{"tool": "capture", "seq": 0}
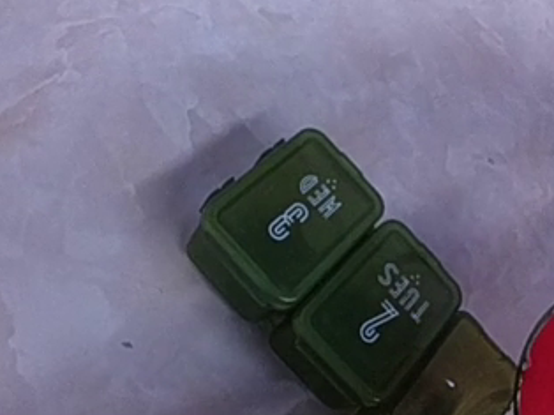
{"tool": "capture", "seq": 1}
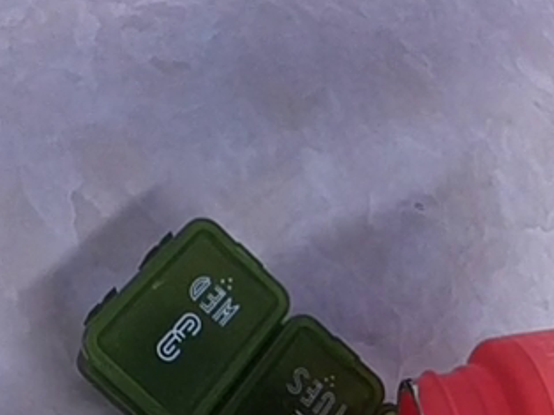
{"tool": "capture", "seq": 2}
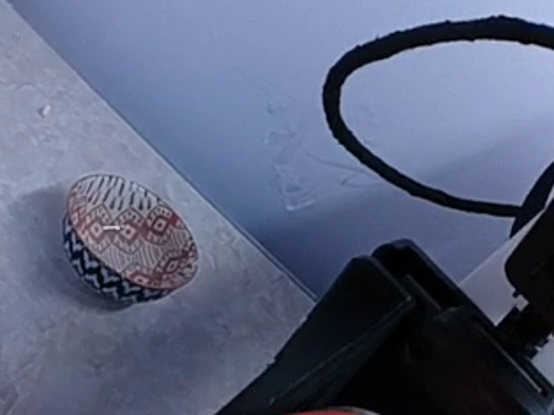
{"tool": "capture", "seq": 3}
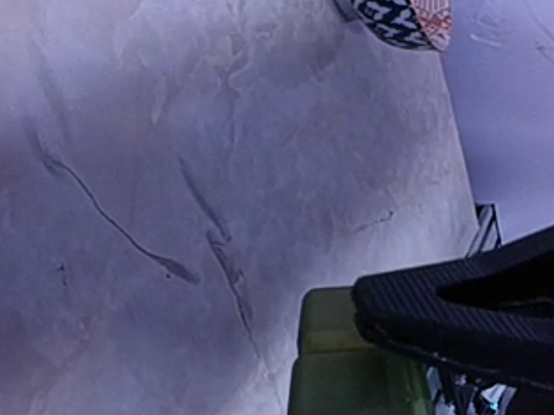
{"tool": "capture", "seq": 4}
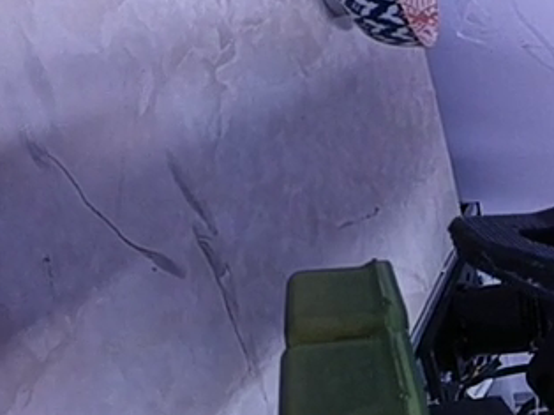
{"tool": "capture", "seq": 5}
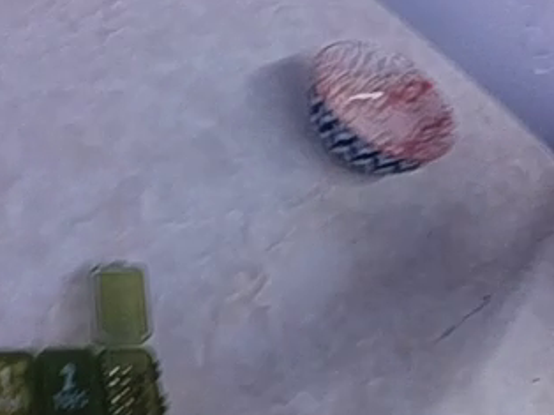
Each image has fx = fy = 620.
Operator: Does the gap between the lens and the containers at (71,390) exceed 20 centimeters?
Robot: Yes.
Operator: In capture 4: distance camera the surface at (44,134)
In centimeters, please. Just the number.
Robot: 17.7
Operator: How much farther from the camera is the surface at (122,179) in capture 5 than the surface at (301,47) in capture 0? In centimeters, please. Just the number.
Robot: 18.3
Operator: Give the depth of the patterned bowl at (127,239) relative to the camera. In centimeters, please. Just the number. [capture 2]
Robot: 52.5
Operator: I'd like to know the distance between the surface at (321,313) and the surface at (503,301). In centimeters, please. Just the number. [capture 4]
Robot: 42.2
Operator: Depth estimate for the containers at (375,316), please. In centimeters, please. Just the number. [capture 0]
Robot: 13.6
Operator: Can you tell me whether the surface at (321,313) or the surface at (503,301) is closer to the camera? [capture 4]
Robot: surface at (321,313)
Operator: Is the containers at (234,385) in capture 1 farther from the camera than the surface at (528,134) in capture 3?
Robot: No.
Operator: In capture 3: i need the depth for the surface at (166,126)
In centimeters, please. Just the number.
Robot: 22.6
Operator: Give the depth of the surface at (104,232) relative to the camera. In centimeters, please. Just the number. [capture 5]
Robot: 35.5
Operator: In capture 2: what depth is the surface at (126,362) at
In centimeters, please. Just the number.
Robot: 44.3
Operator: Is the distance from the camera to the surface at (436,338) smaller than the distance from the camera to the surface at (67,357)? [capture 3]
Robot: Yes.
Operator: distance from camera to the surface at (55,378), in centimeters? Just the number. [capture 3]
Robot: 16.4
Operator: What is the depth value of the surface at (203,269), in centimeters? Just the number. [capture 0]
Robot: 14.6
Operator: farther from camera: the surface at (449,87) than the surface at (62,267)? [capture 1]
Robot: Yes.
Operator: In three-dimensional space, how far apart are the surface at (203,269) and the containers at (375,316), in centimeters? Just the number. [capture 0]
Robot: 4.1
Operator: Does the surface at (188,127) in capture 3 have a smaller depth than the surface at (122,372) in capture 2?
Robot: Yes.
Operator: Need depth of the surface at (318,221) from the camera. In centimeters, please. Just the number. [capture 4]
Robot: 32.8
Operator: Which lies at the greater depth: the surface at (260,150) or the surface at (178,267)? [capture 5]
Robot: surface at (260,150)
